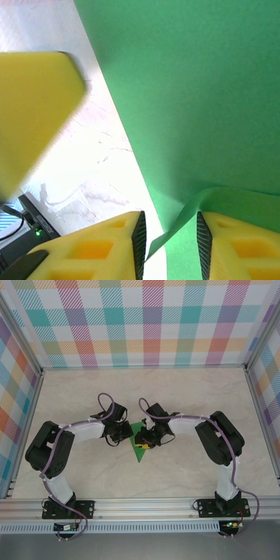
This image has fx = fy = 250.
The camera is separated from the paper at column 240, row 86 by 6.0 centimetres.
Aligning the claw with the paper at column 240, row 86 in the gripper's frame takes 1.6 centimetres right and 5.6 centimetres up.
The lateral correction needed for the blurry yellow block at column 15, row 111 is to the left.
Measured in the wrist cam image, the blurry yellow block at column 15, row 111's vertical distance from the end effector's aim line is 5.1 centimetres up.
